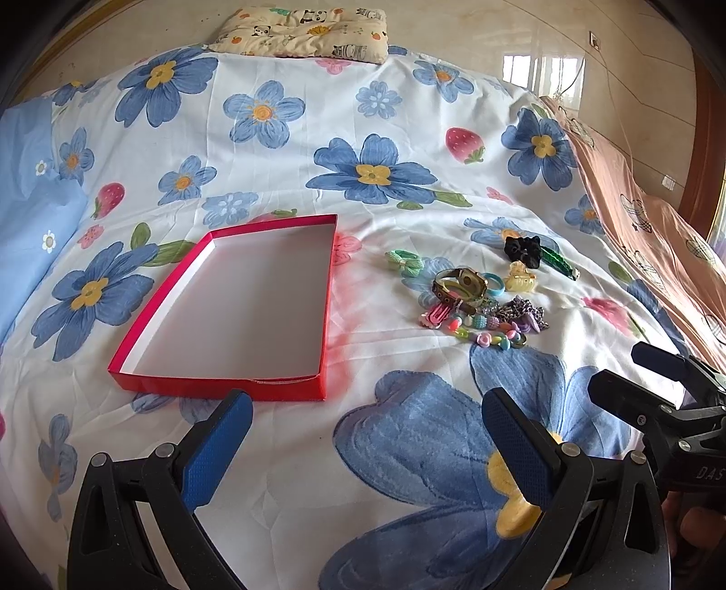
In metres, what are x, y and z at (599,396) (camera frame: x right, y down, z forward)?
(0.118, 0.044, 0.102)

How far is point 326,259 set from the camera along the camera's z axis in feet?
1.113

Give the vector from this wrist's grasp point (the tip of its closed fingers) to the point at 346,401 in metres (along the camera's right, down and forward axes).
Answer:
(-0.015, 0.028, 0.058)

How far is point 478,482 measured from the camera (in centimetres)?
14.0

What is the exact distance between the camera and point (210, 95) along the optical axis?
0.393 m

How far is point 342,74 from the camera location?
47.2 cm

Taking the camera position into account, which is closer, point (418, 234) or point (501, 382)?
point (501, 382)

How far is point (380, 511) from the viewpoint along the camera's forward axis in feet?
0.420

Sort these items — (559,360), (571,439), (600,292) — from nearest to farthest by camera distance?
(571,439), (559,360), (600,292)

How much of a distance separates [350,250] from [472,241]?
185 mm

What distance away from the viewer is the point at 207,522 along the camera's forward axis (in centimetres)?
10.6

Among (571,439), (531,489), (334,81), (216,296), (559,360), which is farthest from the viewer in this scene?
(334,81)

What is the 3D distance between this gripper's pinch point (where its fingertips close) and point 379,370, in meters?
0.082

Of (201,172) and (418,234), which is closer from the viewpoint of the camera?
(418,234)

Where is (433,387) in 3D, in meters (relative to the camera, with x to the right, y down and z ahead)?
(0.047, 0.054, 0.191)

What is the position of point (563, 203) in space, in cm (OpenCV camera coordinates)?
(52.2, -28.9, 57.5)

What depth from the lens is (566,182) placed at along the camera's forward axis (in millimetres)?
569

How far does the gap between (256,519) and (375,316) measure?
19.9 centimetres

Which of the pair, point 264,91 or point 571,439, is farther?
point 264,91

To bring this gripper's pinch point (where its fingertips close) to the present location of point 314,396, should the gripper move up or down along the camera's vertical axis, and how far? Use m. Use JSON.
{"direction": "down", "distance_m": 0.023}

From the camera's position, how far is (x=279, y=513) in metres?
0.119

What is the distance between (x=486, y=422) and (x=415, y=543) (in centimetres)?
8.9

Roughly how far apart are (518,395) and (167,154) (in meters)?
0.749

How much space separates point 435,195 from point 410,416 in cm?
48.9

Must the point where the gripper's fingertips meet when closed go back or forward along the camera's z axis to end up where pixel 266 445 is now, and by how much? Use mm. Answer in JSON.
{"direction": "forward", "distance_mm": 24}

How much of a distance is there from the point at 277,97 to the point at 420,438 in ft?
2.195

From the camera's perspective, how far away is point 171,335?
243 mm
